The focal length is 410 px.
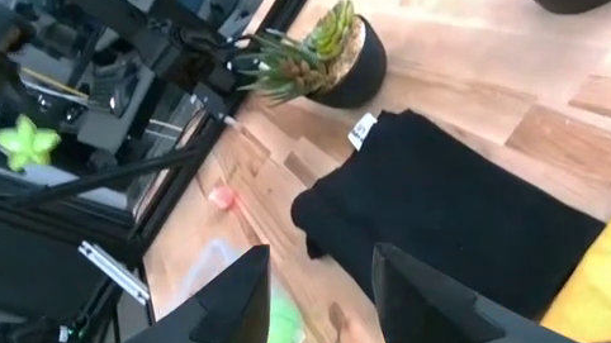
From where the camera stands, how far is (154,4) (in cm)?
105.5

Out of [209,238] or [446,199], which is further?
[209,238]

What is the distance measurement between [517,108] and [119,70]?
3.854 ft

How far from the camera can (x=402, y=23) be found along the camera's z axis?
1.572 feet

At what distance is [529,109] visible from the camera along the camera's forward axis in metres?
0.321

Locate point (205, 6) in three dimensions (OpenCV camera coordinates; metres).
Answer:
(-0.796, -1.308, 3.295)

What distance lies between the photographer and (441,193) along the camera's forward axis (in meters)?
0.329

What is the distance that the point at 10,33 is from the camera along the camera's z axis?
0.358 metres

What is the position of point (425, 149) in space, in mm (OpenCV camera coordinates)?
(104, -18, 366)

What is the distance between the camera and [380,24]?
1.671 feet

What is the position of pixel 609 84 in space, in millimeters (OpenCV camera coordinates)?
(204, -59, 287)

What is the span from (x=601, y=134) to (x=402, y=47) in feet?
0.766

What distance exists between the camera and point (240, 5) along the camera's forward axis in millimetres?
3392

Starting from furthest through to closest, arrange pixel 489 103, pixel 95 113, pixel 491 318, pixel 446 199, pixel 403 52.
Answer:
pixel 95 113 > pixel 403 52 > pixel 489 103 > pixel 446 199 > pixel 491 318

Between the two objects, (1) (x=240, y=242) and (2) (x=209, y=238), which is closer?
(1) (x=240, y=242)

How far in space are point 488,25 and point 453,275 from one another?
23.5 centimetres

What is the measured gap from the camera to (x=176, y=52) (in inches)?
24.39

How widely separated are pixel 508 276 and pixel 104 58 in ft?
4.976

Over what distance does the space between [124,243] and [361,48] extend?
55.9 cm

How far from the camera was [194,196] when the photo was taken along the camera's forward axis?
0.689m

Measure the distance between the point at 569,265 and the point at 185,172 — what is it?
60.6 centimetres

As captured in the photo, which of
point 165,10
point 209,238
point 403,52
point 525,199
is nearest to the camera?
point 525,199

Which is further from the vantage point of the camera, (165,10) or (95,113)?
(95,113)
